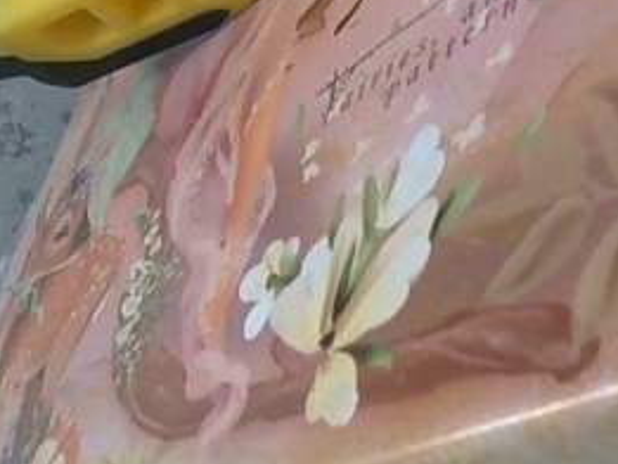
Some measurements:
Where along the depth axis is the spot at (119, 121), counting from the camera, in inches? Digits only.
7.6
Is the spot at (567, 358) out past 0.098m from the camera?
No
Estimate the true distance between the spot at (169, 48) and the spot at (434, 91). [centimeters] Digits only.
8.4
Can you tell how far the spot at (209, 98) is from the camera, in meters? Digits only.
0.157
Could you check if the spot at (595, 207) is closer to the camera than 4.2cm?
No
